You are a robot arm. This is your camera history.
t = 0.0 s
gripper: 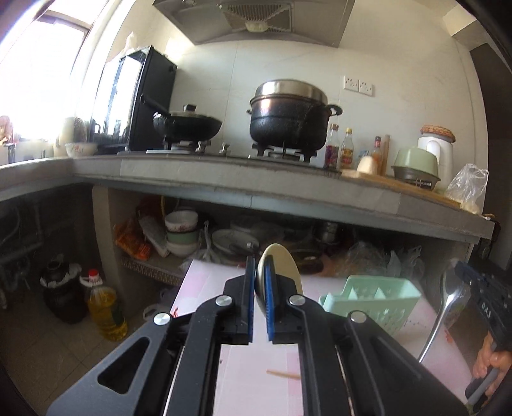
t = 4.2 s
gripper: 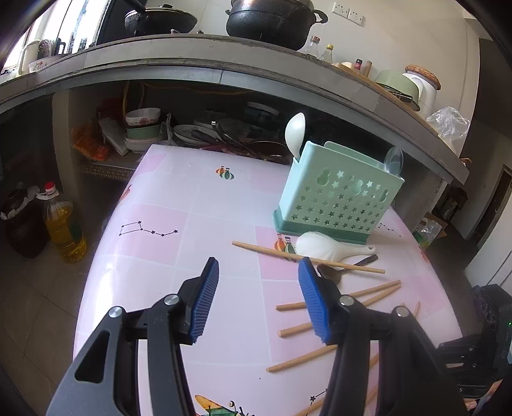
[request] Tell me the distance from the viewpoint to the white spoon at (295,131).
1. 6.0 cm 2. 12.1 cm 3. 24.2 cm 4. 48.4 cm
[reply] 3
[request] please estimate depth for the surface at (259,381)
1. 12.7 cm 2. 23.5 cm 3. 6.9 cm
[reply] 1
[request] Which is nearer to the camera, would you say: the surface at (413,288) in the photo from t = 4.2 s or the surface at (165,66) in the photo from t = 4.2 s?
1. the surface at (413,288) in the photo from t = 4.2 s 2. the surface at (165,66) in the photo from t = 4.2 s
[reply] 1
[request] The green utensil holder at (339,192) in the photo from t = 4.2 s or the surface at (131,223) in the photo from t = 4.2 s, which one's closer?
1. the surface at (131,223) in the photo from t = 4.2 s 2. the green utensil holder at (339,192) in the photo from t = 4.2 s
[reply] 1
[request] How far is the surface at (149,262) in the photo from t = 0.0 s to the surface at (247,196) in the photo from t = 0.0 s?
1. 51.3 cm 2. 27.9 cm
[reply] 1
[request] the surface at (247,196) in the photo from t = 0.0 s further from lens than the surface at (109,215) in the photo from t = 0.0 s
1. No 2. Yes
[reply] 1
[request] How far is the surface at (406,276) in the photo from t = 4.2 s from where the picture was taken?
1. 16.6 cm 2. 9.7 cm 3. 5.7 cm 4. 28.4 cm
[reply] 4
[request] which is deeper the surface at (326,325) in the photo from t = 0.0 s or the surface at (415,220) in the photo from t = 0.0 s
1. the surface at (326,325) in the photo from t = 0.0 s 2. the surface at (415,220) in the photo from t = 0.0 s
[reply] 2
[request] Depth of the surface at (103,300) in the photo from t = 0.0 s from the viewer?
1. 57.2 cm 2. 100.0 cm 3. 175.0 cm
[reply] 1
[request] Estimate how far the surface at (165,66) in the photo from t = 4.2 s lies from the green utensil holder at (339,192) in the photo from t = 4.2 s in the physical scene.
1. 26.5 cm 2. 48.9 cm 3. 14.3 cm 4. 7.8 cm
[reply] 2
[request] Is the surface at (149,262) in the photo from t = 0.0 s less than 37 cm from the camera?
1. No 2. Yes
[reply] 1
